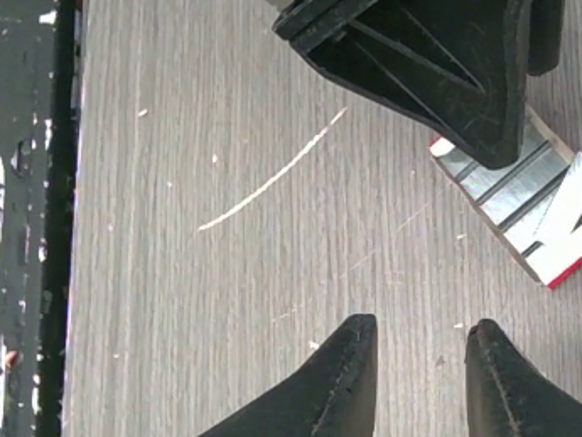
The scene depth at the point at (81, 380) is 33.0 cm.
Of the point at (36, 24) and the point at (242, 102), the one sitting further away is the point at (36, 24).
Of the point at (559, 184) and the point at (5, 346), the lower depth value goes to the point at (559, 184).
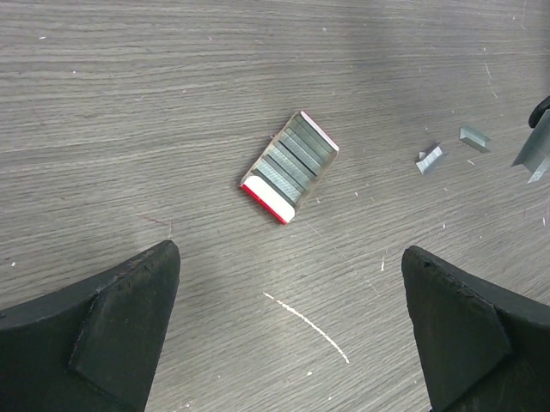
The scene depth at the point at (399, 283) is 27.7 cm.
Of the point at (48, 213) and the point at (417, 128), the one sitting further away is the point at (417, 128).
Of the point at (308, 241) and the point at (464, 223), the lower depth value goes to the point at (308, 241).
